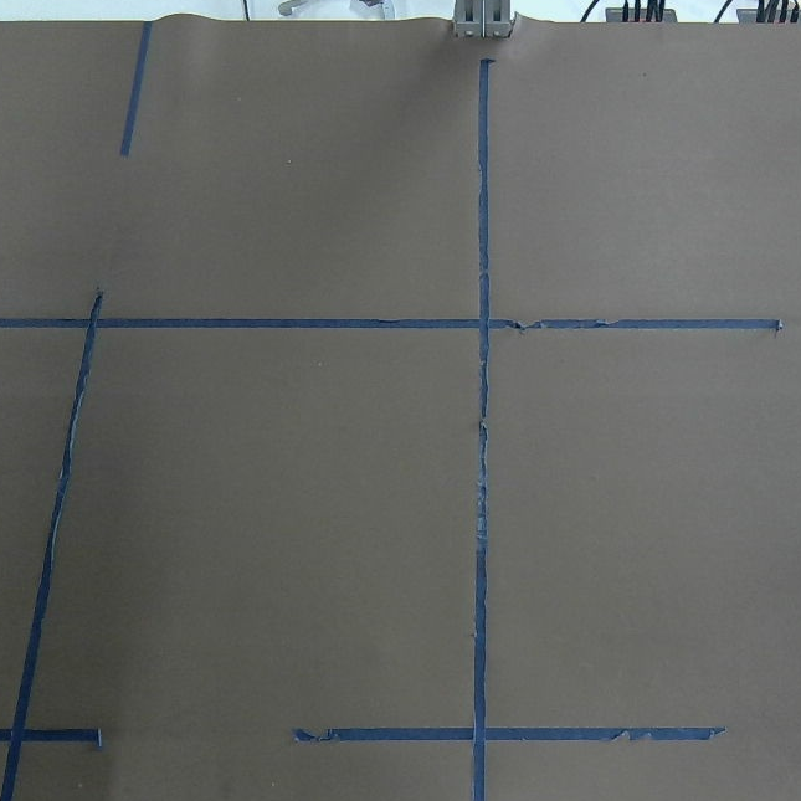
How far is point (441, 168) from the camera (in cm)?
96.8
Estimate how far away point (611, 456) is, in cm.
85.0
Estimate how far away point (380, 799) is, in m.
0.735
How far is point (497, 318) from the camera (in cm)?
90.0
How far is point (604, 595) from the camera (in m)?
0.800
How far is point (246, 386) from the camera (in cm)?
87.2
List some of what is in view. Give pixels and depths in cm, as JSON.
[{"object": "aluminium frame post", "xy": [482, 8], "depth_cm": 98.6}]
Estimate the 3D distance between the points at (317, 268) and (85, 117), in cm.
33.8
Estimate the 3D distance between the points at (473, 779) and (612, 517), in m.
0.265
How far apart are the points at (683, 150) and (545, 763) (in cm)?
66.4
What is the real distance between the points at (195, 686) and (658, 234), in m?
0.644
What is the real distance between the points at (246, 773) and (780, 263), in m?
0.723
